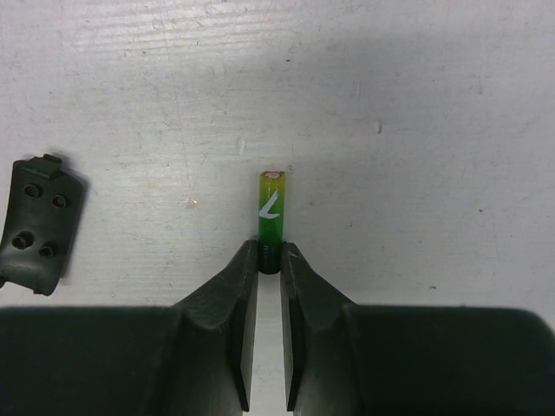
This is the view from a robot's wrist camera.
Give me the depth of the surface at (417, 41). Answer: The camera is 0.120 m from the surface at (417, 41).
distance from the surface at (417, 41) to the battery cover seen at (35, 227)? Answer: Approximately 0.168 m.
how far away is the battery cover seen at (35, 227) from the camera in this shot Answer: Maybe 0.143 m.
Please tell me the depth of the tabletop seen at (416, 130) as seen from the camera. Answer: Its depth is about 0.131 m.
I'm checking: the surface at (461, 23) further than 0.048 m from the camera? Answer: yes
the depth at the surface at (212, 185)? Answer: 0.140 m from the camera.
